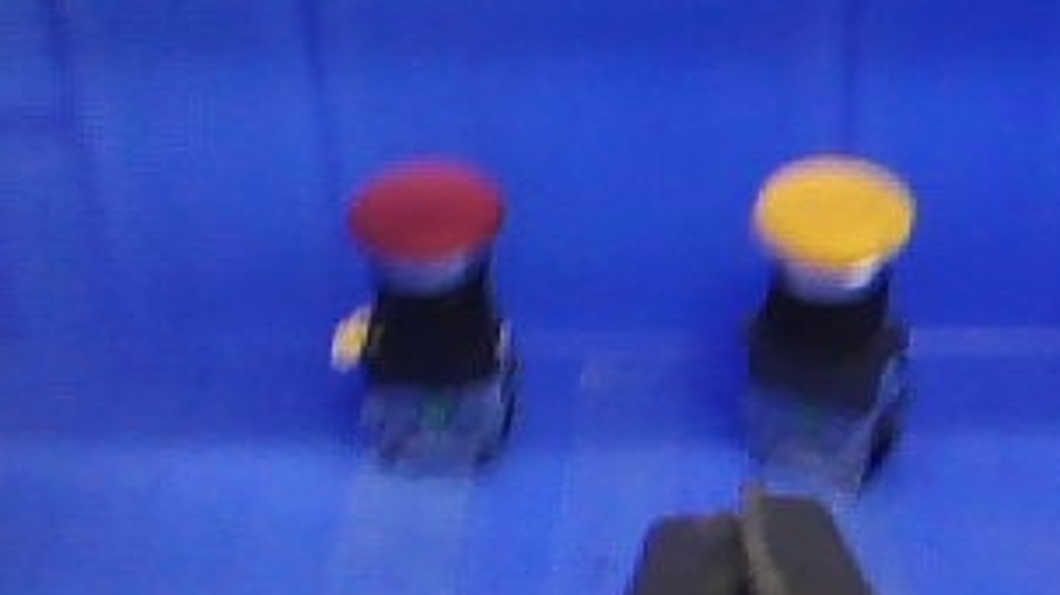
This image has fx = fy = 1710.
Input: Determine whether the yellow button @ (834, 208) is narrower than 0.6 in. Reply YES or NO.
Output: NO.
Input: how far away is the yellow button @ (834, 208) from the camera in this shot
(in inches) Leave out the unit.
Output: 15.6
